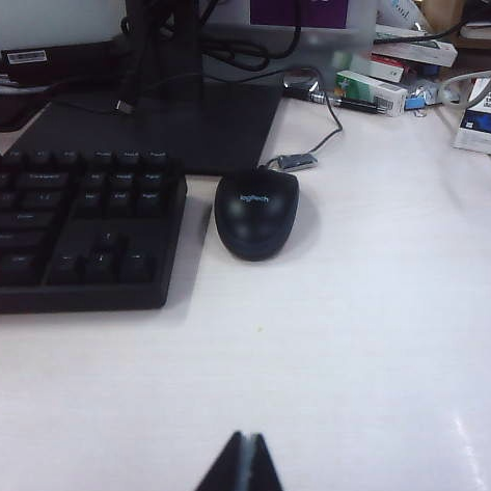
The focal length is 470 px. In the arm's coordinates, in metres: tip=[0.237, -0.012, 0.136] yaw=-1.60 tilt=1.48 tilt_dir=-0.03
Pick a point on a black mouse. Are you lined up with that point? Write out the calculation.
Black mouse: pixel (257, 210)
Going straight down, the gripper lands: below the image
Error right in the image ~ -0.017 m
Error up in the image ~ 0.228 m
Image right, in the arm's axes = (cos(yaw), sin(yaw)) = (cos(-1.60), sin(-1.60)) = (-0.029, -1.000)
Image up, in the arm's axes = (-sin(yaw), cos(yaw)) = (1.000, -0.029)
Move = error right * image right + error up * image up = -0.017 * (-0.029, -1.000) + 0.228 * (1.000, -0.029) = (0.228, 0.010) m
New position = tip + move = (0.237, -0.012) + (0.228, 0.010) = (0.465, -0.002) m
Distance to move = sqrt(0.228**2 + 0.010**2) = 0.228 m
Lined up (within 0.02 m)? 0.228 >= 0.02, so no
